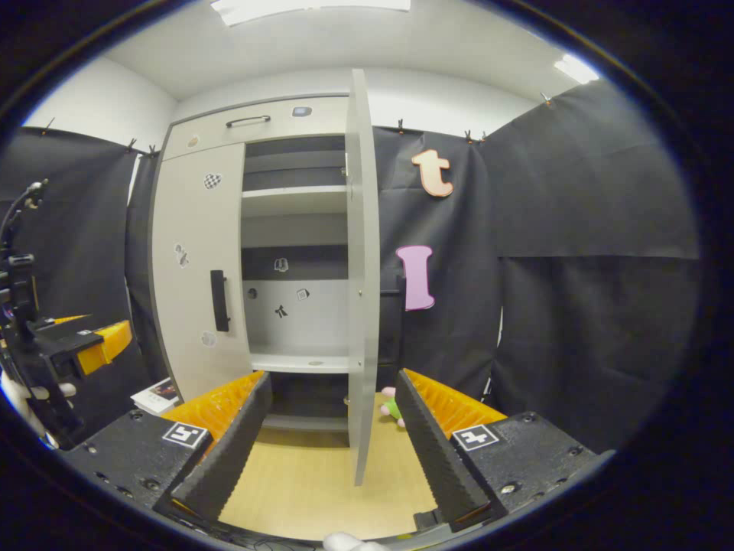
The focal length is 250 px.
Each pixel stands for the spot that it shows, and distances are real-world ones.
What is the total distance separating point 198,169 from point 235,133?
13.9cm

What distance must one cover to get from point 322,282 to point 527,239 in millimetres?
902

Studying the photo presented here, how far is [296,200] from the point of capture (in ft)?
1.805

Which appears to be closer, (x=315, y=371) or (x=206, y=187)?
(x=206, y=187)

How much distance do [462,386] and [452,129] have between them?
5.299 feet

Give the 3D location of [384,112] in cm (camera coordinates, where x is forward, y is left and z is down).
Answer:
(105.9, -13.6, -100.4)

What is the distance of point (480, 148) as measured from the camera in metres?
1.095

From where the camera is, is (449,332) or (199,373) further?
(449,332)

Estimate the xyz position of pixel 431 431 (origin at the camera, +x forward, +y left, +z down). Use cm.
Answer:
(8.1, -3.0, 7.3)

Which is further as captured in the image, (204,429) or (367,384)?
(367,384)

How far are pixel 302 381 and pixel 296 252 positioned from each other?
530 mm

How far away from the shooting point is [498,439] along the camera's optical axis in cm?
6.2

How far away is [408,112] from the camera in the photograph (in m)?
1.073

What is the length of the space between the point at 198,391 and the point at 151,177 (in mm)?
1221

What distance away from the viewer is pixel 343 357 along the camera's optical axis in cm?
68.1

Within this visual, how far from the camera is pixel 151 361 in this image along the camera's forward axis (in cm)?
84.4

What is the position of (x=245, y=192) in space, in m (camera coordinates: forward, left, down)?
(0.482, 0.270, -0.219)

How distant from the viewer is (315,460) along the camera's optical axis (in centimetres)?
53.4

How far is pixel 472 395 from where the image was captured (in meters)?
1.200

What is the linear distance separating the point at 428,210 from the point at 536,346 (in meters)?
0.869

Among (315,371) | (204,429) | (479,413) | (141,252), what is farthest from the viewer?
(141,252)

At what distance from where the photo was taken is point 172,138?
41.2cm

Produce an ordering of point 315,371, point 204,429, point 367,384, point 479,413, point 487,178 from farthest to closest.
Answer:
point 487,178 → point 315,371 → point 367,384 → point 479,413 → point 204,429
